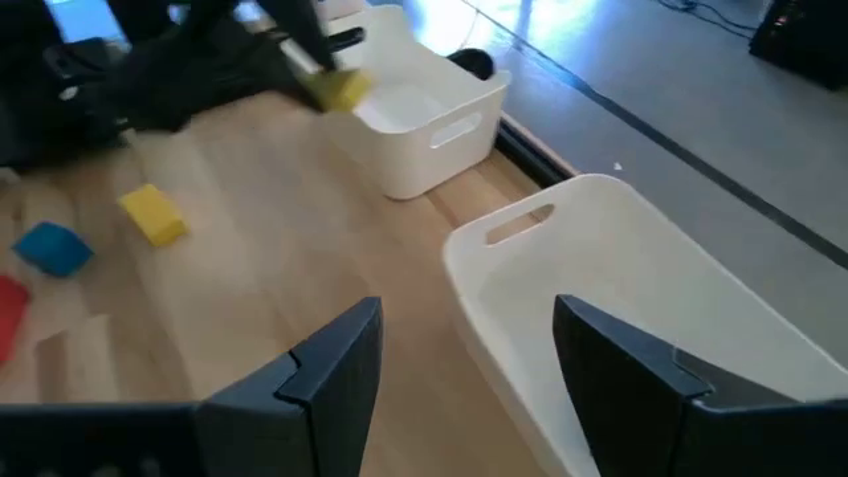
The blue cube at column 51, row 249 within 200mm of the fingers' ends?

No.

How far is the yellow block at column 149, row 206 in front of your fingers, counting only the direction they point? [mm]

About 259mm.

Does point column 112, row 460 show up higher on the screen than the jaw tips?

No.

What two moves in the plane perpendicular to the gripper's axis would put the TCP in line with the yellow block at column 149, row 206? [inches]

Move the gripper 10.1in left and 1.8in down.

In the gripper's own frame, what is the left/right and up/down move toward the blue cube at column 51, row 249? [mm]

The gripper should go 301mm left and 65mm down.

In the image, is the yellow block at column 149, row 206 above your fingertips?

Yes.

